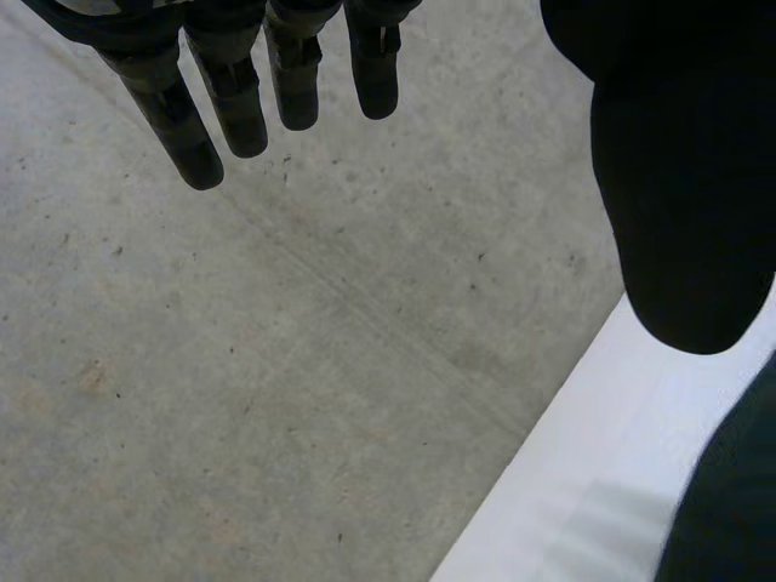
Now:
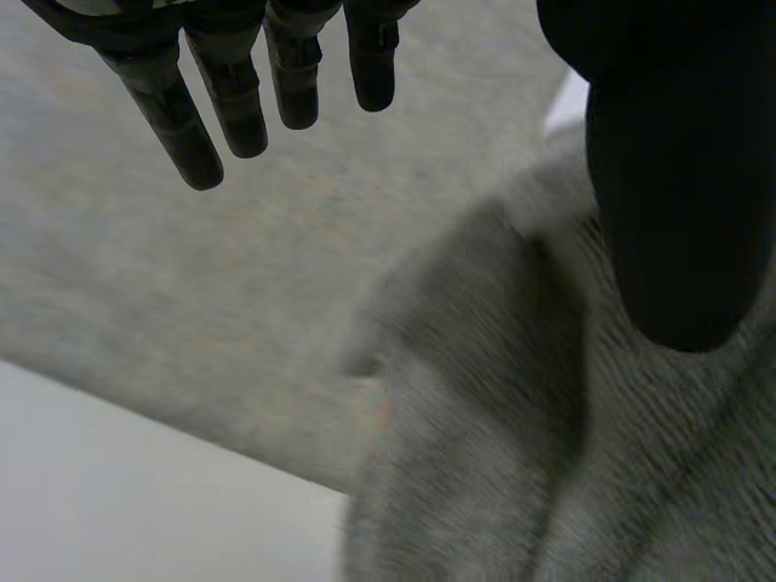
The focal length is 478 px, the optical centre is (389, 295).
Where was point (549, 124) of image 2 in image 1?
[485, 508]
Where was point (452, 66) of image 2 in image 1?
[394, 429]
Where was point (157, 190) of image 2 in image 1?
[68, 510]
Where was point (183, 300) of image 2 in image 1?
out of view
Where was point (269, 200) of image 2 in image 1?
[176, 539]
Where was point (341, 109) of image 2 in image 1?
[273, 457]
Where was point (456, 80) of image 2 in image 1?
[396, 444]
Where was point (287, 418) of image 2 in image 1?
out of view
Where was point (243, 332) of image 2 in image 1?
out of view
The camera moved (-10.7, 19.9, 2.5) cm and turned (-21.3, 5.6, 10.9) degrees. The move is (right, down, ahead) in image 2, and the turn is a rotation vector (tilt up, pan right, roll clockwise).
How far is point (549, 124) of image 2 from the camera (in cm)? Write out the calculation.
In image 1: (485, 508)
Lens distortion: small
Without the rotation = (485, 508) rotated by (21.3, -5.6, -10.9) degrees = (450, 302)
Parallax in y = 302 - 124 = 178 px
Pixels from centre = 302 - 295 = 7 px
Depth = (focal length × move down - pixels from centre × move ahead) / parallax = (478 × 19.9 - 7 × 2.5) / 178 = (9512.2 - 17.5) / 178 = 9494.7 / 178 = 53.3 cm
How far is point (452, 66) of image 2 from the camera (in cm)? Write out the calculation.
In image 1: (394, 429)
Lens distortion: small
Without the rotation = (394, 429) rotated by (21.3, -5.6, -10.9) degrees = (355, 250)
Parallax in y = 250 - 66 = 184 px
Pixels from centre = 250 - 295 = -45 px
Depth = (focal length × move down - pixels from centre × move ahead) / parallax = (478 × 19.9 - (-45) × 2.5) / 184 = (9512.2 - (-112.5)) / 184 = 9624.7 / 184 = 52.3 cm
